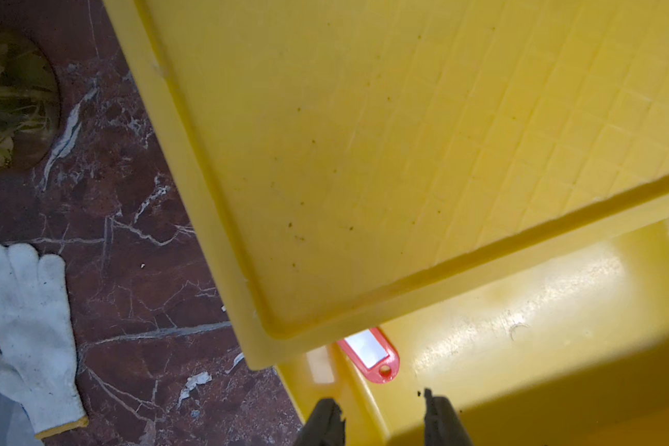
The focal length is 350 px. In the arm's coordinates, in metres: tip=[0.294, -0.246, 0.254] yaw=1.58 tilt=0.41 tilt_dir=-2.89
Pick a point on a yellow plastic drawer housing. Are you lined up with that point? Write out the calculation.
Yellow plastic drawer housing: at (437, 95)
Where the gripper would land: (389, 370)
Gap right in the picture ≈ 0.016 m
Gap up in the picture ≈ 0.085 m
Picture right, in the arm's axes = (cos(yaw), sin(yaw)) = (cos(1.58), sin(1.58)) = (-0.009, 1.000)
Picture up, in the arm's axes = (-sin(yaw), cos(yaw)) = (-1.000, -0.009)
Move = gap right * picture right + gap up * picture up = 0.016 * (-0.009, 1.000) + 0.085 * (-1.000, -0.009) = (-0.085, 0.015) m
New position = tip + move = (0.294, -0.246) + (-0.085, 0.015) = (0.209, -0.231) m
Length of the move = sqrt((-0.085)^2 + 0.015^2) = 0.086 m
Lined up (within 0.02 m)? 0.086 >= 0.02, so no
